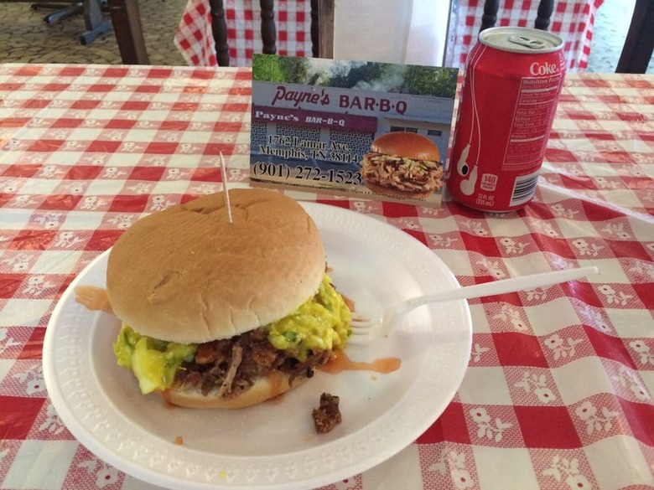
Could you work out the distance between the pulled pork sandwich seen at (224,300) and the white plastic fork seen at (468,291)? (in mm) Digits only.

137

Find the distance between the point at (328,173) and the camera. (in mm) Digits only.

595

In terms of distance to the camera, which is greater: the bottom bun seen at (240,401) or the business card?

business card

hey which is further back, the pulled pork sandwich seen at (224,300) or the coca-cola can seen at (505,117)

coca-cola can

I'd like the distance from the camera to the white plastic fork. (in mm) Digits only.

460

Say the depth of the point at (631,261). (in mm) Digits only.

542

From where this photo was taken, how far away is the point at (11,289)? (in mm) Digits only.

516

Need depth of the point at (93,229) from the camera. (in mm) Digits only.

574

